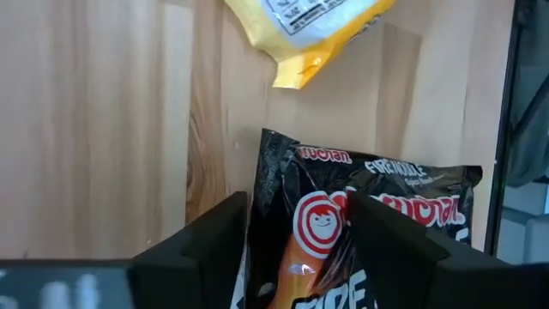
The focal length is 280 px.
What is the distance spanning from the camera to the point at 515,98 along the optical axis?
0.208 metres

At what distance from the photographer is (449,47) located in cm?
16.4

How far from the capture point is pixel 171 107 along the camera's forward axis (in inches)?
3.66

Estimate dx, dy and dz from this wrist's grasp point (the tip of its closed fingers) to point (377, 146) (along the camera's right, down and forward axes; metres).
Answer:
(0.042, -0.024, 0.033)

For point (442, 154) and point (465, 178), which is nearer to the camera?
point (465, 178)

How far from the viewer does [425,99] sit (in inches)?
6.23

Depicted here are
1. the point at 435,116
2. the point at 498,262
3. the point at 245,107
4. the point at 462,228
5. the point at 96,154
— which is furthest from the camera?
the point at 435,116

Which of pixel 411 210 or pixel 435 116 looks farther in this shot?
pixel 435 116

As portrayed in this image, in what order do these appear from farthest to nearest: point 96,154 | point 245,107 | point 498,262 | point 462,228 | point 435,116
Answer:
point 435,116 > point 462,228 > point 245,107 > point 96,154 > point 498,262

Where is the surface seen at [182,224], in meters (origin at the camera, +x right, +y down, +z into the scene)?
(-0.033, 0.024, 0.099)

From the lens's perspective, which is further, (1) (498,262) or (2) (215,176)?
(2) (215,176)

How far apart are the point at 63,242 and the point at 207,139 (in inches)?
2.09

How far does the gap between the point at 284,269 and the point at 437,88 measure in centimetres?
14.0

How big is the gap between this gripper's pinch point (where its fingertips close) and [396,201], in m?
0.039

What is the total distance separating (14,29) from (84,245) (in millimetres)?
62

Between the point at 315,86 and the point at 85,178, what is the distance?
0.299 feet

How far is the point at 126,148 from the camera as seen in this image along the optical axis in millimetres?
88

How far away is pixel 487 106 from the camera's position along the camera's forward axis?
0.633ft

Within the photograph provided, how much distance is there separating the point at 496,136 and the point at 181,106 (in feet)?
0.732

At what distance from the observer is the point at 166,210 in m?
0.096

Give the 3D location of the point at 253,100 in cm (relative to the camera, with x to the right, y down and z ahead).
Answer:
(-0.9, -2.2, 10.7)

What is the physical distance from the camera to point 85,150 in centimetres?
8.2

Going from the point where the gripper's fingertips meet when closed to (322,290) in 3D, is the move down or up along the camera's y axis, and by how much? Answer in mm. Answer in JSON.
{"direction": "down", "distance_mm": 25}

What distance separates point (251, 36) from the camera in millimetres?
100

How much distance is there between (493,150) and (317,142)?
0.164m

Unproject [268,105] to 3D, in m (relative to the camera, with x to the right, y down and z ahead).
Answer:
(-0.003, -0.020, 0.110)

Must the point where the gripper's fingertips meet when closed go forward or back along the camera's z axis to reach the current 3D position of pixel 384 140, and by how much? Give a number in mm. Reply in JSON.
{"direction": "forward", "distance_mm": 35}
